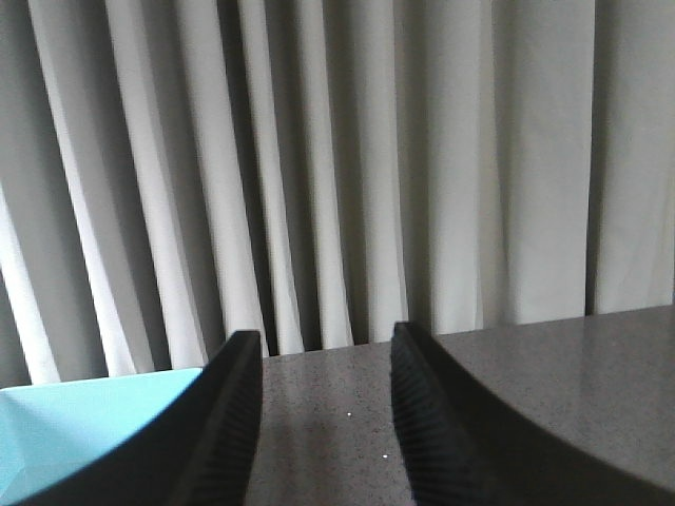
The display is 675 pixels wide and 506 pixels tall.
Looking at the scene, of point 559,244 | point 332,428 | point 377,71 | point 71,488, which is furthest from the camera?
point 559,244

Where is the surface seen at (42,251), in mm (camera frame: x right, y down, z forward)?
(-427, 31, 755)

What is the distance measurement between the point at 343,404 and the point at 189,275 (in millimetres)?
300

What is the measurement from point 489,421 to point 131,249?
2.549 feet

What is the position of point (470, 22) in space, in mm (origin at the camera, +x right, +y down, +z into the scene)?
(181, -282, 709)

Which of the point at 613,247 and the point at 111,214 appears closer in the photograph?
the point at 111,214

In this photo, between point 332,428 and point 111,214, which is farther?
point 111,214

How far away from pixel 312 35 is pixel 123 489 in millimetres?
708

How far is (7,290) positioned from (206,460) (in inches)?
32.49

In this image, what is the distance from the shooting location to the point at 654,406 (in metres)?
0.602

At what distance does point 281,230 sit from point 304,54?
254mm

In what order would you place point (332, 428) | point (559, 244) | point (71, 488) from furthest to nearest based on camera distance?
point (559, 244) > point (332, 428) > point (71, 488)

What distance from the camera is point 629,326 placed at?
2.536ft

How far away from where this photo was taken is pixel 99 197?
734 millimetres

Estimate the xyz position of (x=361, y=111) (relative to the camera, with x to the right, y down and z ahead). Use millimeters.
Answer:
(34, -173, 755)

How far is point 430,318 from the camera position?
85.4 centimetres

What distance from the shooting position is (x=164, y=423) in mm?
79

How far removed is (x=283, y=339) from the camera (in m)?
0.827

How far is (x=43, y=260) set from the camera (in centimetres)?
75.7

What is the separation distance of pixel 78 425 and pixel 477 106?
658mm

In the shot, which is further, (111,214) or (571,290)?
(571,290)

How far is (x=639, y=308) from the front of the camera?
84.8 cm

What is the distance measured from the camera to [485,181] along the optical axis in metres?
0.780
